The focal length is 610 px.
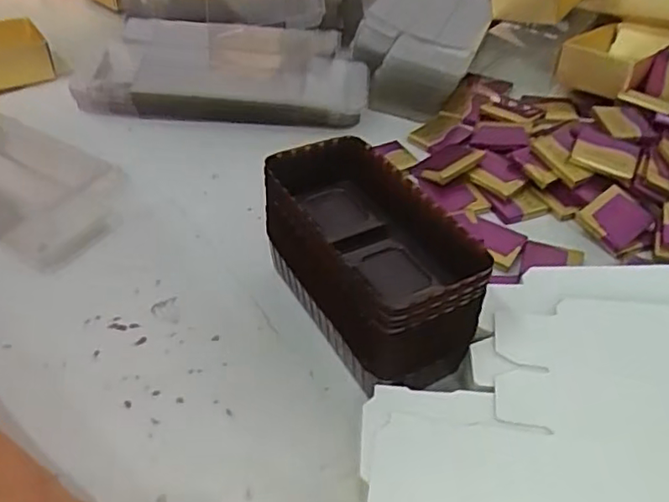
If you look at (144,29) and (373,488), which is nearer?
(373,488)

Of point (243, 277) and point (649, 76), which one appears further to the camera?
point (649, 76)

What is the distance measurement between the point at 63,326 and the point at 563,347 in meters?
0.24

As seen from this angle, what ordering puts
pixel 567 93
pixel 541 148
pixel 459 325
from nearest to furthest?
pixel 459 325 < pixel 541 148 < pixel 567 93

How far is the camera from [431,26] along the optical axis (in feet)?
1.52

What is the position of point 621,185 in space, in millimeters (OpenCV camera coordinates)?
(177, -41, 379)

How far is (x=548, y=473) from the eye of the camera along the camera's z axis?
235mm

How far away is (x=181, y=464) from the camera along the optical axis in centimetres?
25.7

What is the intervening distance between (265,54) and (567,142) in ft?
0.74

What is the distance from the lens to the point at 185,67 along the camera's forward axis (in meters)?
0.45

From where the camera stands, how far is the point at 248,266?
344 mm

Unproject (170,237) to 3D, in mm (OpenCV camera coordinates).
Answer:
(-96, -8, 359)

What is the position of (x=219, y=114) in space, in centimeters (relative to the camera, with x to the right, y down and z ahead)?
(-8.3, -9.8, 44.3)

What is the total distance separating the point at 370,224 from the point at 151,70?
26.7 centimetres

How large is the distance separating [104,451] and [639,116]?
38.7 cm

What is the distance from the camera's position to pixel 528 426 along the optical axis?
25.1cm

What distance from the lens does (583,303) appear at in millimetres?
287

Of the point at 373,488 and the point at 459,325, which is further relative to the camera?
the point at 459,325

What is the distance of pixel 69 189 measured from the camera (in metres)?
0.39

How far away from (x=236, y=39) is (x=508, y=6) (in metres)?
0.22

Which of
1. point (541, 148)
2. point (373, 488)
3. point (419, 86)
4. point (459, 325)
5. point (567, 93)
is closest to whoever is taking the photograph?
point (373, 488)

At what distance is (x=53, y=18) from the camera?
0.66 m
